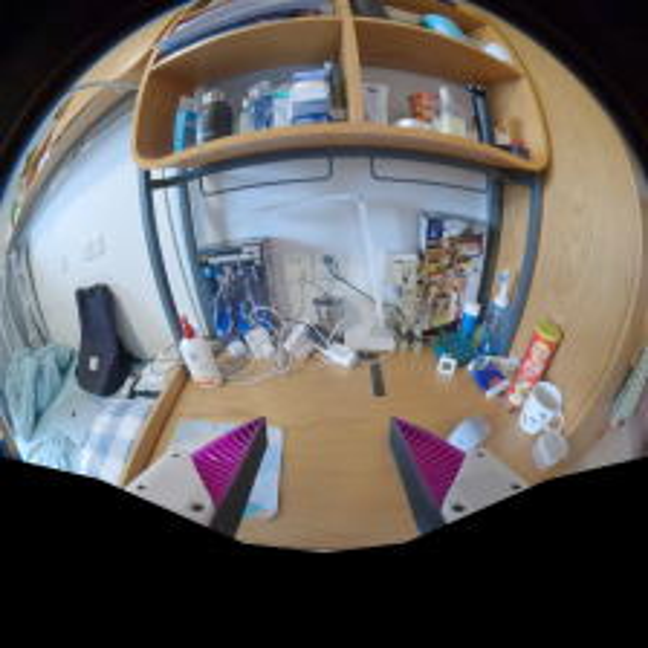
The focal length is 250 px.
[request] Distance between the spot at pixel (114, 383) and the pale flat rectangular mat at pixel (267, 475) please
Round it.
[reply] 81 cm
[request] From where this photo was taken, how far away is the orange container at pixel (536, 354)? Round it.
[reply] 38 cm
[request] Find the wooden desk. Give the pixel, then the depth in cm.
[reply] (334, 406), 54 cm
